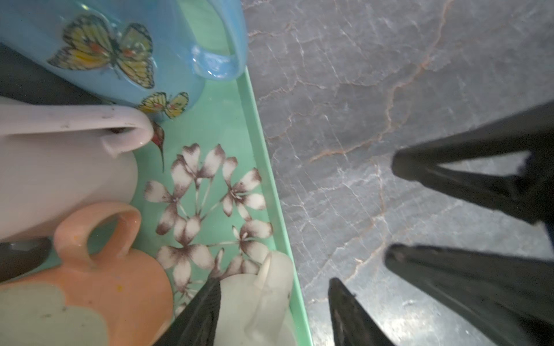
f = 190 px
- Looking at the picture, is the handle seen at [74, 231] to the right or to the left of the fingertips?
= left
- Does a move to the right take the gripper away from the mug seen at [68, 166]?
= yes
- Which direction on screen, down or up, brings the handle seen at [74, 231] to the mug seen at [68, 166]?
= up
